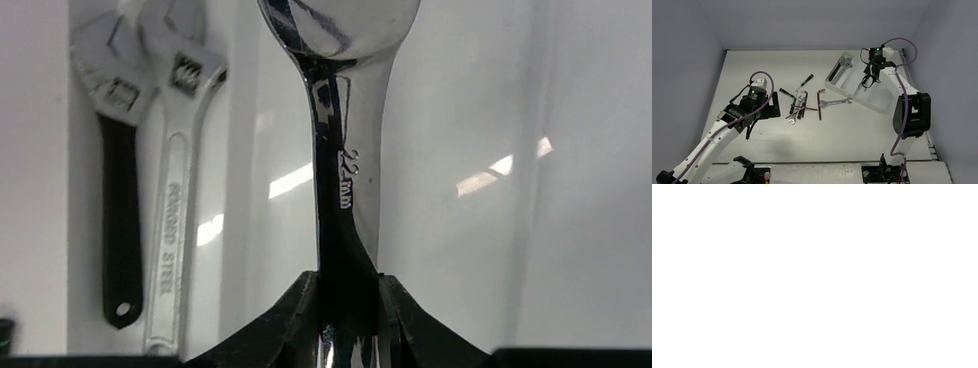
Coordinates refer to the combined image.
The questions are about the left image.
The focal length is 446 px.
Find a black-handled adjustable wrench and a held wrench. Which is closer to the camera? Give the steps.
Black-handled adjustable wrench: pixel (119, 211), depth ≈ 28.2 cm
Held wrench: pixel (339, 156), depth ≈ 12.3 cm
Depths: 12.3 < 28.2
Answer: held wrench
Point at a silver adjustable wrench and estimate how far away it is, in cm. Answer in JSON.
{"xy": [173, 236], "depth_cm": 28.2}
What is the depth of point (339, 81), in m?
0.12
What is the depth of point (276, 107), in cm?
26.7
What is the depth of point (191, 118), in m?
0.27
